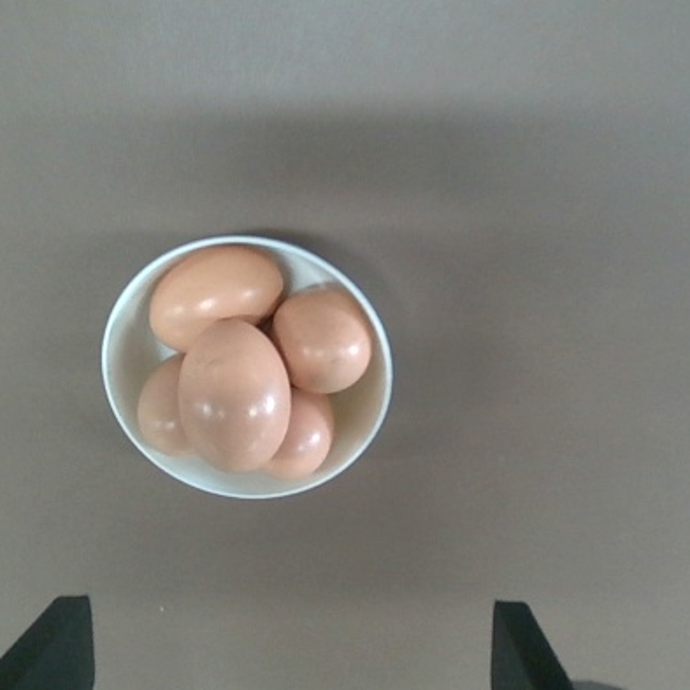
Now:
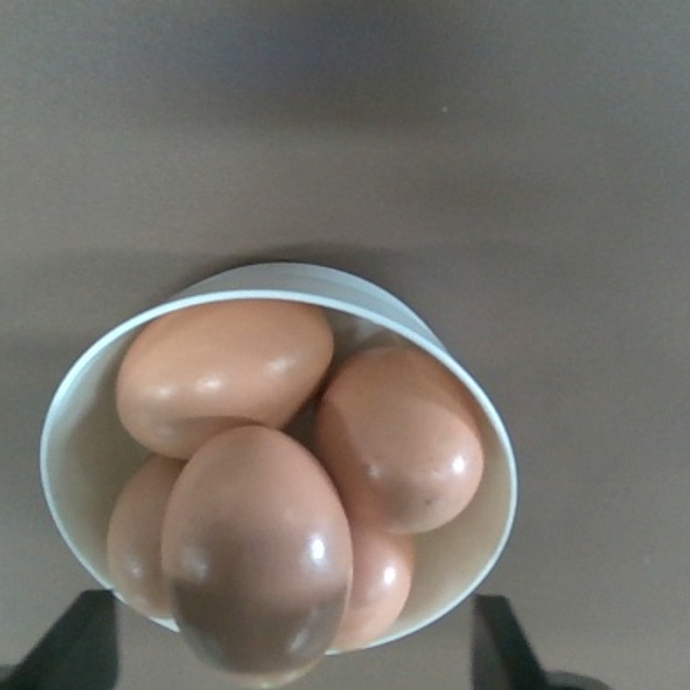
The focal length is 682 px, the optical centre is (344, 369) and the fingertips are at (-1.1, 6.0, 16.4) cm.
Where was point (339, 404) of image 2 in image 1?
[285, 313]
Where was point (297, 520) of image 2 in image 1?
[259, 373]
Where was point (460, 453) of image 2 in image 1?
[357, 342]
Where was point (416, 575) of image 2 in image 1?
[334, 440]
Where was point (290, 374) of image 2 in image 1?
[255, 300]
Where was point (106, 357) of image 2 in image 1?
[145, 286]
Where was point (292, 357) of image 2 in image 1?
[257, 288]
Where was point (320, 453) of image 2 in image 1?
[273, 340]
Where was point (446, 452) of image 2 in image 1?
[348, 339]
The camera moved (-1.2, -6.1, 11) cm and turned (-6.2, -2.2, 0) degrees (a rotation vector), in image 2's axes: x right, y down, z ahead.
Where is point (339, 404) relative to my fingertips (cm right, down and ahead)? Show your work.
Same point in image 1: (285, 313)
Lens distortion: small
Corrected for the turn = (285, 313) rotated by (6.2, 2.2, 0) degrees = (311, 238)
Shift in y = 238 - 404 = -166 px
Pixels from centre = 238 - 369 = -131 px
Depth = (focal length * move down - pixels from centre * move ahead) / shift = (682 * (-6.1) - (-131) * 11) / (-166) = (-4160.2 - (-1441)) / (-166) = -2719.2 / (-166) = 16.4 cm
Right of the camera = (x - centre x) * depth / focal length = (339 - 344) * 16.4 / 682 = -0.1 cm
Down from the camera = (y - centre y) * depth / focal length = (404 - 369) * 16.4 / 682 = 0.8 cm
Offset = (right, down, depth) - fingertips = (-0.1, 0.8, 16.4) - (-1.1, 6.0, 16.4) = (1.0, -5.2, 0.0) cm
Is that point where the fingertips would close? no
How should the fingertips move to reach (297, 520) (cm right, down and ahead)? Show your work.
Same point in image 1: (259, 373)
Lens distortion: small
Corrected for the turn = (259, 373) rotated by (6.2, 2.2, 0) degrees = (285, 299)
Shift in y = 299 - 520 = -221 px
Pixels from centre = 299 - 369 = -70 px
Depth = (focal length * move down - pixels from centre * move ahead) / shift = (682 * (-6.1) - (-70) * 11) / (-221) = (-4160.2 - (-770)) / (-221) = -3390.2 / (-221) = 15.3 cm
Right of the camera = (x - centre x) * depth / focal length = (297 - 344) * 15.3 / 682 = -1.1 cm
Down from the camera = (y - centre y) * depth / focal length = (520 - 369) * 15.3 / 682 = 3.4 cm
Offset = (right, down, depth) - fingertips = (-1.1, 3.4, 15.3) - (-1.1, 6.0, 16.4) = (0.0, -2.6, -1.1) cm
Is that point where the fingertips would close? no
